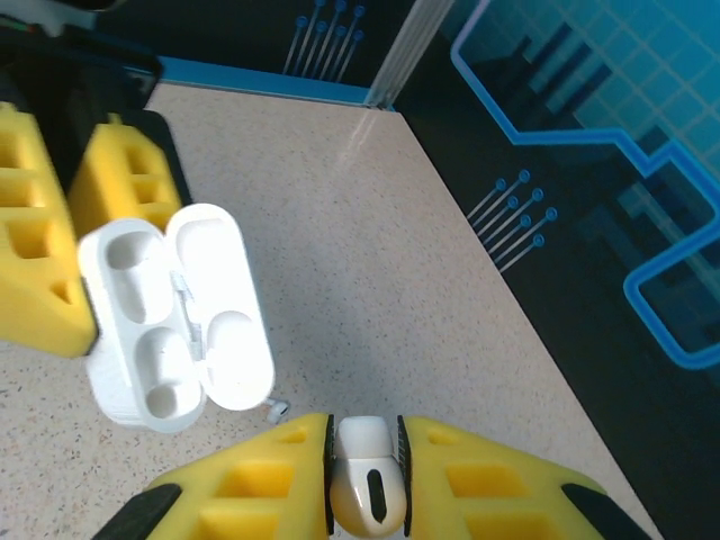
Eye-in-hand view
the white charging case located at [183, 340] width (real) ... 4.2 cm
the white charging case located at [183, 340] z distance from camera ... 12.7 cm
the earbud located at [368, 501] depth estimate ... 7.8 cm
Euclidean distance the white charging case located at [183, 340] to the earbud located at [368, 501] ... 7.5 cm
